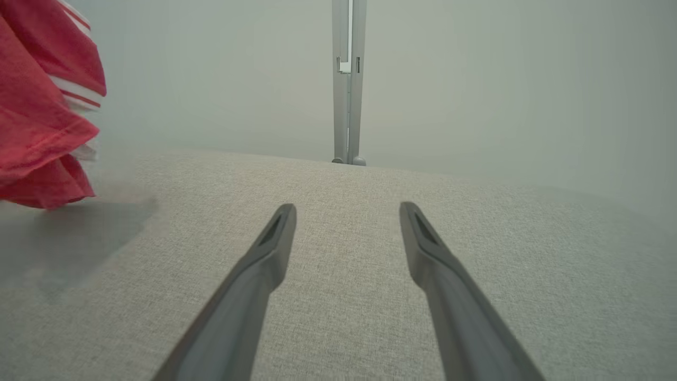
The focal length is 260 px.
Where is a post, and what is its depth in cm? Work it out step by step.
Location: (341, 81)
Edges: (333, 83), (362, 83)
Size in the image = 362 - 333 = 29 px
True size ~ 7.4 cm
Distance = focal length * true size / size in the image = 260 * 7.4 / 29 = 66.3 cm
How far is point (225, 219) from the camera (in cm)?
29.5
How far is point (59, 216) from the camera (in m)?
0.305
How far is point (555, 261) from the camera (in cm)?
25.3
